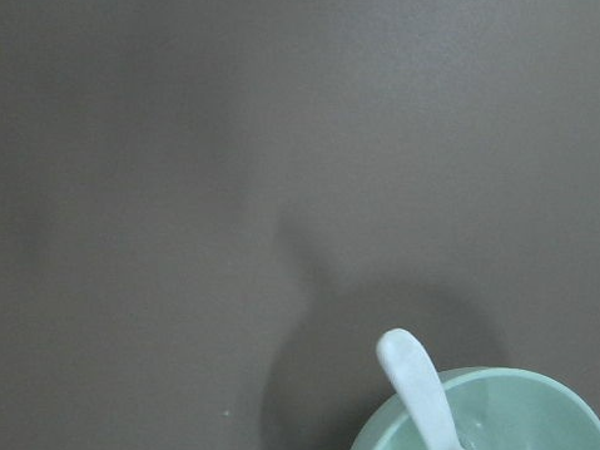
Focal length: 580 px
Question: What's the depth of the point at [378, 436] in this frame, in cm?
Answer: 22.6 centimeters

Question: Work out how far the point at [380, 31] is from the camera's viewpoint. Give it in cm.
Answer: 28.5 centimeters

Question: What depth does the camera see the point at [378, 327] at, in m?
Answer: 0.283 meters

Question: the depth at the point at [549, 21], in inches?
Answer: 12.3 inches

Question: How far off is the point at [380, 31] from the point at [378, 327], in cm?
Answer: 14.5 centimeters

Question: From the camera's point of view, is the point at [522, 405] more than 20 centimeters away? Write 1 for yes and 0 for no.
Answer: 1

